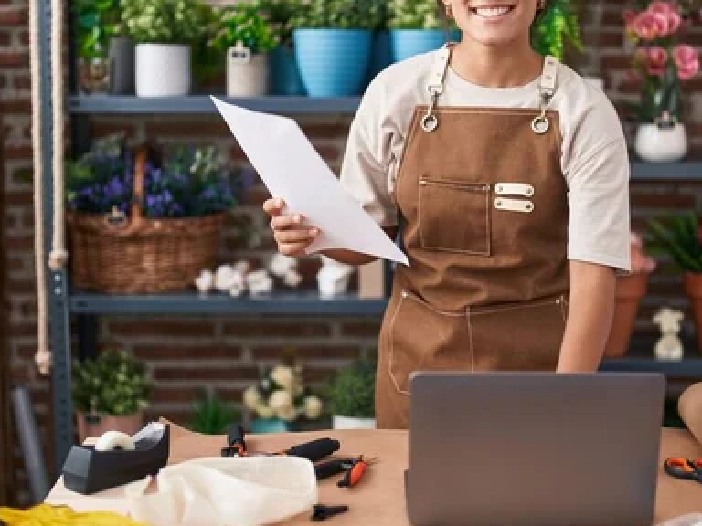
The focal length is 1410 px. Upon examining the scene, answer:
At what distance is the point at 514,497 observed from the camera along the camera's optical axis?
1.70 metres

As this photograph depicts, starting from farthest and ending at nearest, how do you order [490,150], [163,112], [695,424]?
[163,112] → [490,150] → [695,424]

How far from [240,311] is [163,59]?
685mm

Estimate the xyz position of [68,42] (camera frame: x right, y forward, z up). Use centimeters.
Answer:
(-79, 394, 62)

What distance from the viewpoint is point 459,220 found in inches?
96.2

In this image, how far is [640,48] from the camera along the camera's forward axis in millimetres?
3728

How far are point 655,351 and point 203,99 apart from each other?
138cm

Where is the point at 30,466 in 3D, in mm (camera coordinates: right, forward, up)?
(-874, 3868, -555)

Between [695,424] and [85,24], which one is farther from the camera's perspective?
[85,24]

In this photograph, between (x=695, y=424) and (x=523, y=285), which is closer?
(x=695, y=424)

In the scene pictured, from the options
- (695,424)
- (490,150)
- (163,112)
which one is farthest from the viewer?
(163,112)

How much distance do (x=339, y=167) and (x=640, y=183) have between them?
0.87 meters

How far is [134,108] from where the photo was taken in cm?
363

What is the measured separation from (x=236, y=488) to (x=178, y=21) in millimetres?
2082

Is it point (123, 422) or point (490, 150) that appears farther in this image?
point (123, 422)

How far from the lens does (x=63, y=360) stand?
374 cm

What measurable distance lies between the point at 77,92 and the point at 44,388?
905mm

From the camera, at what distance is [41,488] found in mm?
3839

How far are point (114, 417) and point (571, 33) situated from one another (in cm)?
157

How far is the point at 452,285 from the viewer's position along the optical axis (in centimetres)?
247

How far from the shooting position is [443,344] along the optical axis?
2.48m

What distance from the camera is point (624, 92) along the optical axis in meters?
3.97

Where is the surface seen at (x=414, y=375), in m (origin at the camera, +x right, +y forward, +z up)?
(0.07, 1.63, -0.13)
